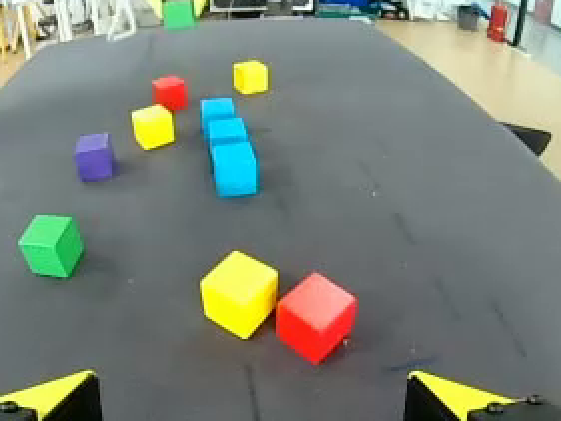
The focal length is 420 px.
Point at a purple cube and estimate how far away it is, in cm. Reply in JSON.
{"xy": [92, 154], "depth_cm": 33.0}
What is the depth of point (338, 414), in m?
0.193
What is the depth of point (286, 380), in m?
0.209
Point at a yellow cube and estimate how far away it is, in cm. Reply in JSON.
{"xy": [240, 290], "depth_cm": 21.6}
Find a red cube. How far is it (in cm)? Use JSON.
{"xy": [316, 314], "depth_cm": 20.3}
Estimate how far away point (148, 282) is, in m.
0.259
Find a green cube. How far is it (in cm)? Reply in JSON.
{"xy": [52, 240], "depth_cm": 24.3}
